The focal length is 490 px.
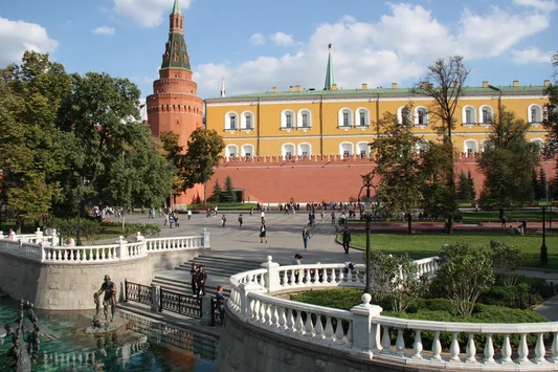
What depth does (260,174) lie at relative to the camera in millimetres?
55841

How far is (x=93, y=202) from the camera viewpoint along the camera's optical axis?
2538cm

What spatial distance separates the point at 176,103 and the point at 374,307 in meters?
53.7

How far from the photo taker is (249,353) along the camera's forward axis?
8.08 m

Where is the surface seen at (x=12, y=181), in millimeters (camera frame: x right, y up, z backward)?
(-13489, 215, -24997)

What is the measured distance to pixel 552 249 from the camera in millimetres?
20727

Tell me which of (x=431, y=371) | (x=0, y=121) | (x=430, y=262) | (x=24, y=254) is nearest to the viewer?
(x=431, y=371)

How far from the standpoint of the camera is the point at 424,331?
6.60 m

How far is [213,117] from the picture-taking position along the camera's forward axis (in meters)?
65.3

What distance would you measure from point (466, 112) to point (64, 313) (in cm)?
5762

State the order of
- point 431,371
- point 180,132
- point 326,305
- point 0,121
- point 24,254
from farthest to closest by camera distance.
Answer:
point 180,132
point 0,121
point 24,254
point 326,305
point 431,371

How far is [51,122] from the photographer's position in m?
24.1

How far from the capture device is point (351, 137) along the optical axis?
207ft

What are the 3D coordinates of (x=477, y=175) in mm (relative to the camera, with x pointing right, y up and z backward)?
(21983, 1157, -53369)

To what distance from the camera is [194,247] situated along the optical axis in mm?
19898

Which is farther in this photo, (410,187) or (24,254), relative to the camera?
(410,187)

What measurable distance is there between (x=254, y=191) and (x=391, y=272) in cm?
4666

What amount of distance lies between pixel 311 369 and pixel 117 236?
20815 mm

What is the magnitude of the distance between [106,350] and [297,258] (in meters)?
5.58

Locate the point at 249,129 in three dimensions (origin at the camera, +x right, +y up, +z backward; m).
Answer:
(-3.87, 7.49, -64.61)

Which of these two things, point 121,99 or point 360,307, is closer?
point 360,307

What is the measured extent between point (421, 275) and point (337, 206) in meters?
40.1
